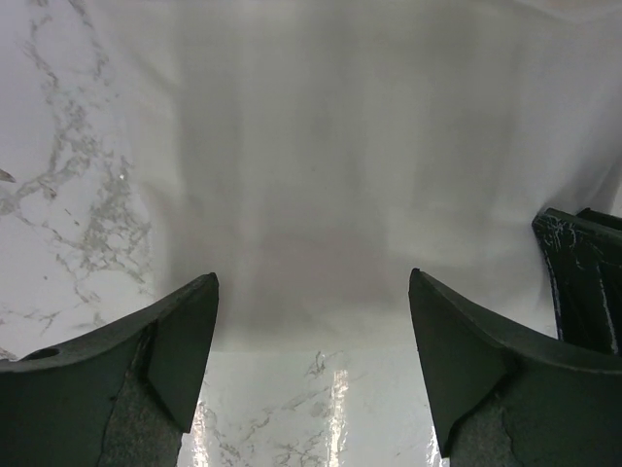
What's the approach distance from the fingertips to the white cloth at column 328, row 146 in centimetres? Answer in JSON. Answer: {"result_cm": 5.7}
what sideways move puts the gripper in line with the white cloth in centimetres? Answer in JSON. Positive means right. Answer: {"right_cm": 0.7}
